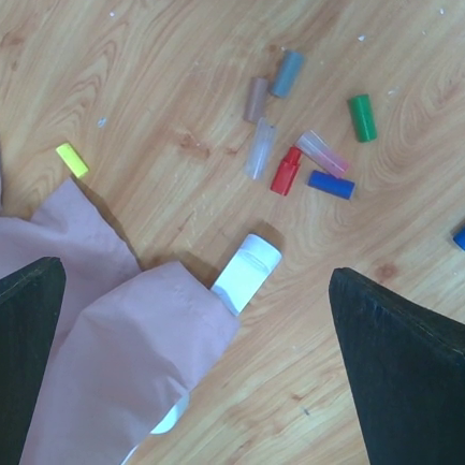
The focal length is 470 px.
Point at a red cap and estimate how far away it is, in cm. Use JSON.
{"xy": [287, 170], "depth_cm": 32.6}
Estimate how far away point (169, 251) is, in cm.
38.8
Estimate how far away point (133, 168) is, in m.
0.379
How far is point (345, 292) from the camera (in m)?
0.132
